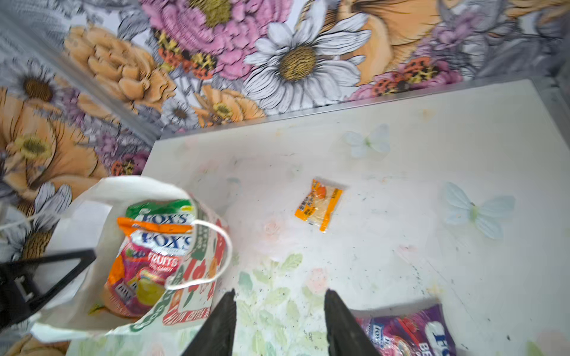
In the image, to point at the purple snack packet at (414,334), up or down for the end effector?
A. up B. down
B. down
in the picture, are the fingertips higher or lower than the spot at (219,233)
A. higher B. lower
B. lower
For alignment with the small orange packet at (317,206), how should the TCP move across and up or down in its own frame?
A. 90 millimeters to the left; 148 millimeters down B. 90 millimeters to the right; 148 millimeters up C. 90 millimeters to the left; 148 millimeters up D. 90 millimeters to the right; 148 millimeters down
D. 90 millimeters to the right; 148 millimeters down
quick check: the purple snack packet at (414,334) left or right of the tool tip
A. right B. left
A. right
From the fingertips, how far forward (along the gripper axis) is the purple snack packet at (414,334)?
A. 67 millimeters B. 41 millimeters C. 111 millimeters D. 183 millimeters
C. 111 millimeters
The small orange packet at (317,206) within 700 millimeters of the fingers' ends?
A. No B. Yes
B. Yes
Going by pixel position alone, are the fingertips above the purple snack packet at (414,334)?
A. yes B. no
A. yes
